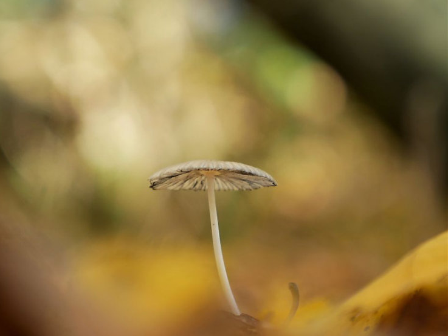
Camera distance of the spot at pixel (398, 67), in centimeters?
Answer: Depth: 20 cm.
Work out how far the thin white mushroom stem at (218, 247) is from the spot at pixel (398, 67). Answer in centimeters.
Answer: The distance is about 8 cm.
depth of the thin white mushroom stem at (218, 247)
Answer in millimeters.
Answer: Around 179 mm.
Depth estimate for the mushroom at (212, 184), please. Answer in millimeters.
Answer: I'd say 173 mm.
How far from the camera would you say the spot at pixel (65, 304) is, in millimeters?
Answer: That's 169 mm.
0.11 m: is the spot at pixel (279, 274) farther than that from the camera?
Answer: yes
